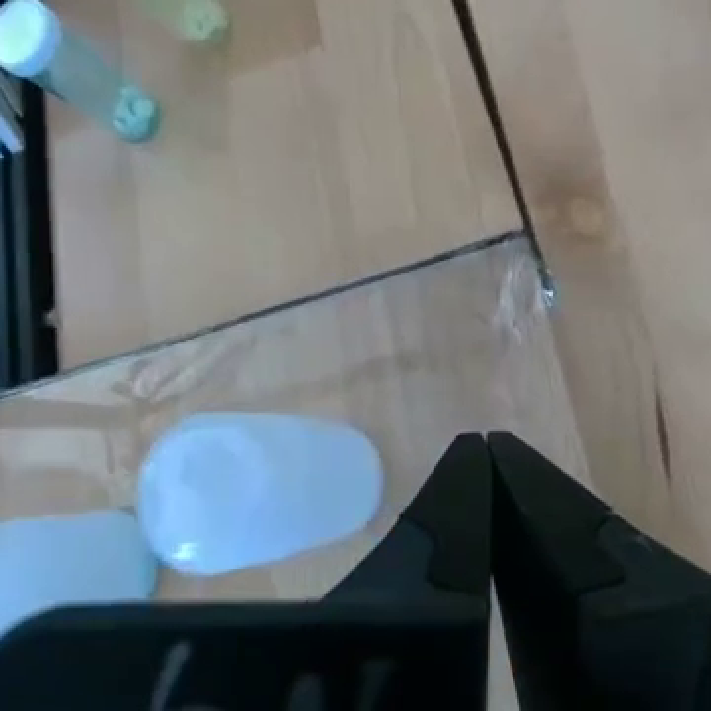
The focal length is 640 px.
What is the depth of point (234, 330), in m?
0.20
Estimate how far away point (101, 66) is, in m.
0.25
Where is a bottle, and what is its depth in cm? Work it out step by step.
Pixel: (36, 50)
Edges: (59, 96), (92, 46)
Apparent span = sqrt((92 - 59)**2 + (96 - 46)**2) = 60 px
True span ~ 2.2 cm
Depth = focal length * true span / apparent span = 640 * 2.2 / 60 = 23.5 cm
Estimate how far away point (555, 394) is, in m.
0.17
